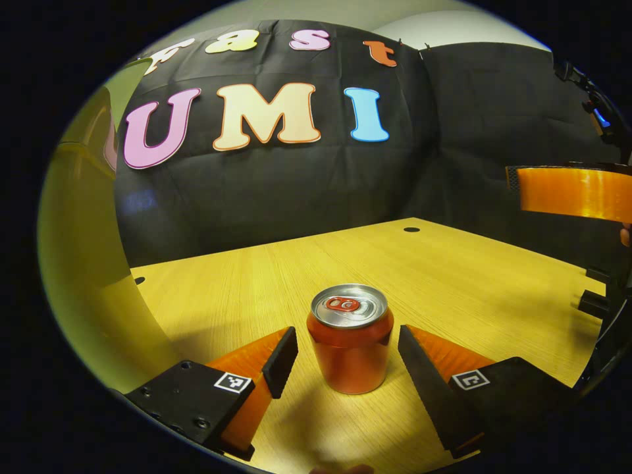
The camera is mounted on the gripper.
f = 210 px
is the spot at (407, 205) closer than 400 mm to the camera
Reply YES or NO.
NO

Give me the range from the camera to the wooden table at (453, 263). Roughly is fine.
Around 361 mm.

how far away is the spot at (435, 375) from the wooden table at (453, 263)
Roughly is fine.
I get 378 mm.

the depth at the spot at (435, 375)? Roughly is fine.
Depth: 63 mm.

